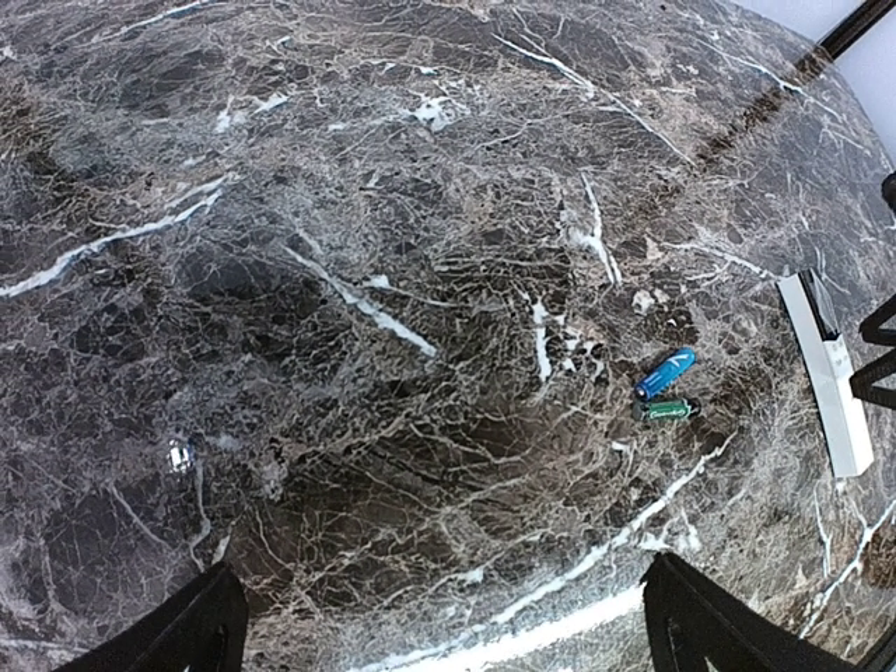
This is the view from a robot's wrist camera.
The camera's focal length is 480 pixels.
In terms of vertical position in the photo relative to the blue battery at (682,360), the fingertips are further down.
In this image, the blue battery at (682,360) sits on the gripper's right.
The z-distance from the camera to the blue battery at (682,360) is 24 cm.
